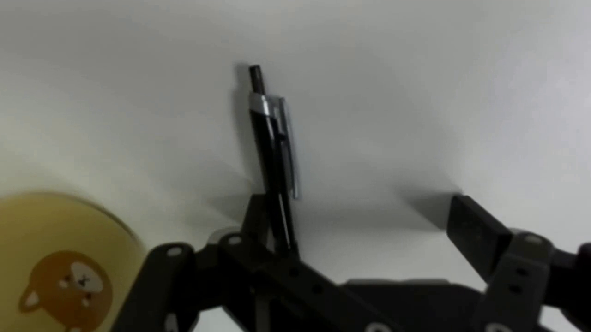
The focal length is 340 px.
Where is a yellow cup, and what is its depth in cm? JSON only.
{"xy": [72, 254], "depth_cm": 12.5}
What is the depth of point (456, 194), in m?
0.157
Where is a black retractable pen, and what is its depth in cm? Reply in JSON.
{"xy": [265, 119], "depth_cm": 13.8}
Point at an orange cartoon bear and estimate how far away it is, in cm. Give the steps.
Location: (68, 289)
Opposite edges: (31, 273), (109, 308)
Apparent size = √((109 - 31)² + (308 - 273)²) = 85 px
Real size ≈ 2.9 cm
Distance = focal length × real size / apparent size = 340 × 2.9 / 85 = 11.6 cm
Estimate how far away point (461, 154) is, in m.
0.150
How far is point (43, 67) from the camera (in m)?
0.134
